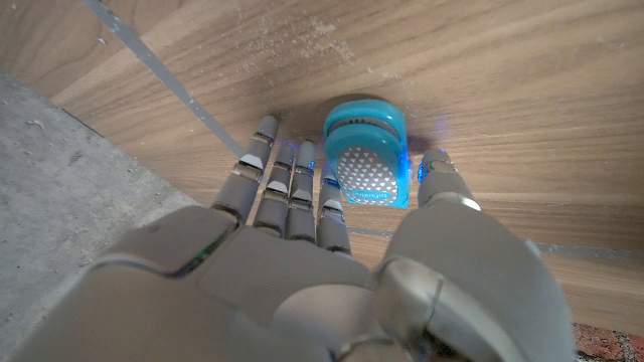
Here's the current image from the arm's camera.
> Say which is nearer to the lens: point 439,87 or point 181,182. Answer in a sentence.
When point 439,87 and point 181,182 are compared by distance to the camera, the closer is point 439,87.
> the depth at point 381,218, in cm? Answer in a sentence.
In this image, the depth of point 381,218 is roughly 26.0 cm.
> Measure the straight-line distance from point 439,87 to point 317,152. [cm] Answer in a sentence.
A straight line from point 439,87 to point 317,152 would be 10.3 cm long.
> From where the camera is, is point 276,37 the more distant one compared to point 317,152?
nope
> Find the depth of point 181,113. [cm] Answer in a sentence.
Point 181,113 lies at roughly 20.6 cm from the camera.
